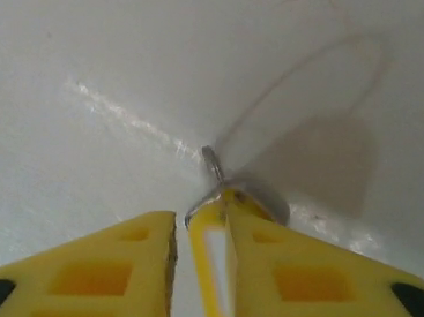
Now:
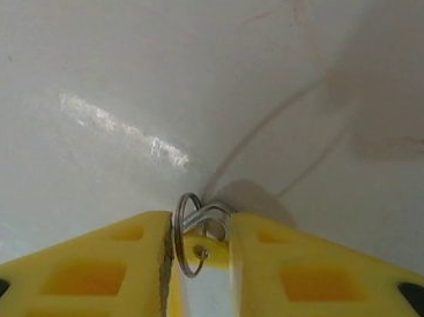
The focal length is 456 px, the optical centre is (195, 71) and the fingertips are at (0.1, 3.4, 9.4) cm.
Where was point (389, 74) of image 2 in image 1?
[418, 55]
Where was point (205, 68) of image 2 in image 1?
[239, 49]
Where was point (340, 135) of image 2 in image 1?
[366, 112]
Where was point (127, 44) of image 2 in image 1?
[164, 26]
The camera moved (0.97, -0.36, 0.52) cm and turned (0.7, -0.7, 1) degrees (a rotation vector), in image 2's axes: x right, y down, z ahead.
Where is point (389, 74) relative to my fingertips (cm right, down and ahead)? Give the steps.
Same point in image 1: (418, 55)
Lens distortion: small
Without the rotation = (418, 55) rotated by (-0.7, 0.7, -1) degrees = (425, 57)
Parallax in x = 425 - 389 = 36 px
Pixels from centre = 425 - 195 = 230 px
Depth = (focal length * move right - pixels from centre * move ahead) / parallax = (456 * 0.97 - 230 * 0.52) / 36 = (442.32 - 119.6) / 36 = 322.72 / 36 = 9.0 cm
Right of the camera = (x - centre x) * depth / focal length = (389 - 195) * 9.0 / 456 = 3.8 cm
Down from the camera = (y - centre y) * depth / focal length = (74 - 71) * 9.0 / 456 = 0.1 cm
From the fingertips = (right, down, depth) - fingertips = (3.8, 0.1, 9.0) - (0.1, 3.4, 9.4) = (3.7, -3.3, -0.4) cm
Between the fingers? no
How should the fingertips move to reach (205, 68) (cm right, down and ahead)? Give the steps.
Same point in image 1: (239, 49)
Lens distortion: small
Without the rotation = (239, 49) rotated by (-0.7, 0.7, -1) degrees = (244, 54)
Parallax in x = 244 - 205 = 39 px
Pixels from centre = 244 - 195 = 49 px
Depth = (focal length * move right - pixels from centre * move ahead) / parallax = (456 * 0.97 - 49 * 0.52) / 39 = (442.32 - 25.48) / 39 = 416.84 / 39 = 10.7 cm
Right of the camera = (x - centre x) * depth / focal length = (205 - 195) * 10.7 / 456 = 0.2 cm
Down from the camera = (y - centre y) * depth / focal length = (68 - 71) * 10.7 / 456 = -0.1 cm
From the fingertips = (right, down, depth) - fingertips = (0.2, -0.1, 10.7) - (0.1, 3.4, 9.4) = (0.1, -3.5, 1.3) cm
Between the fingers? no
